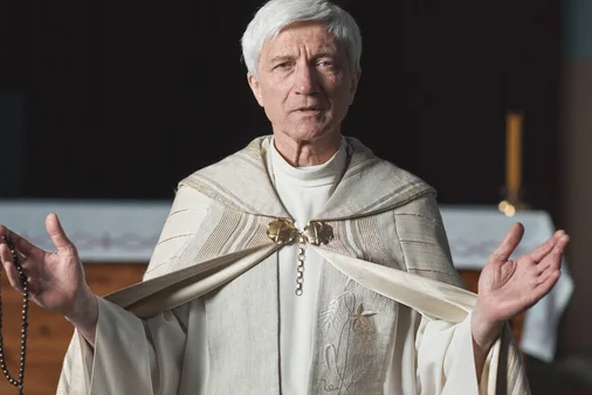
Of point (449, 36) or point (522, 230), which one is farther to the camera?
point (449, 36)

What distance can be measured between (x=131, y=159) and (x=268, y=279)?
7.09m

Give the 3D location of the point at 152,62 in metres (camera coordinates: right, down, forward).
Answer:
(-1.24, -1.16, 9.70)

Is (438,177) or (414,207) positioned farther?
(438,177)

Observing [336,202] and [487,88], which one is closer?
[336,202]

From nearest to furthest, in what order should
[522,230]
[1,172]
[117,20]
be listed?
[522,230], [1,172], [117,20]

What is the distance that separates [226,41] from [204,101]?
553 mm

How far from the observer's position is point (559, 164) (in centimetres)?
1041

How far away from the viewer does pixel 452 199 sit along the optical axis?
10.3 metres

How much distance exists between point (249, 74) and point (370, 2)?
24.3 feet

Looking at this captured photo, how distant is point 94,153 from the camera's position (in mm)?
9650

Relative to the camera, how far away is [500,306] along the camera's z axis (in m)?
2.45

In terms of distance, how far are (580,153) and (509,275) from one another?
8453 mm

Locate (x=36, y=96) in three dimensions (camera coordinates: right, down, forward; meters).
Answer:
(-2.20, -0.86, 9.56)

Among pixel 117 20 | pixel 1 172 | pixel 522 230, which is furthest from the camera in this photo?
pixel 117 20

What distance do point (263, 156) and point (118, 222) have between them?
193 centimetres

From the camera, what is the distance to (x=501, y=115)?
10.2 m

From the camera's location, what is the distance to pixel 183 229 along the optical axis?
9.45 ft

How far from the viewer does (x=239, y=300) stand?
275 centimetres

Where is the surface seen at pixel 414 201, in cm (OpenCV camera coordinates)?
(31, 1, 290)

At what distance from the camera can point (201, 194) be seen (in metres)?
2.92

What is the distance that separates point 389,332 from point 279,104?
0.62 m

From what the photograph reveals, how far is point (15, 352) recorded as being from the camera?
4.98 metres
